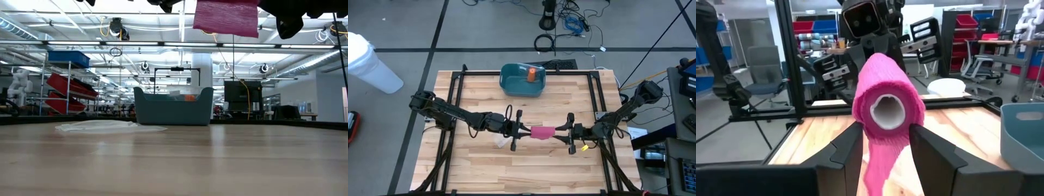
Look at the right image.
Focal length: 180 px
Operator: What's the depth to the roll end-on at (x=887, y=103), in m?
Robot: around 0.112 m
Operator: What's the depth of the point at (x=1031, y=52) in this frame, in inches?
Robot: around 103.4 in
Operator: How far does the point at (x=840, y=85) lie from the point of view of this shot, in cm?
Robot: around 28.0 cm
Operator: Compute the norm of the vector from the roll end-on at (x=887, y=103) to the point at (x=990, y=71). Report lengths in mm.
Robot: around 3998 mm
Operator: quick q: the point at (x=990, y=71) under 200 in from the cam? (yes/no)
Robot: yes
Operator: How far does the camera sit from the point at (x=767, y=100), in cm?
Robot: around 289.3 cm
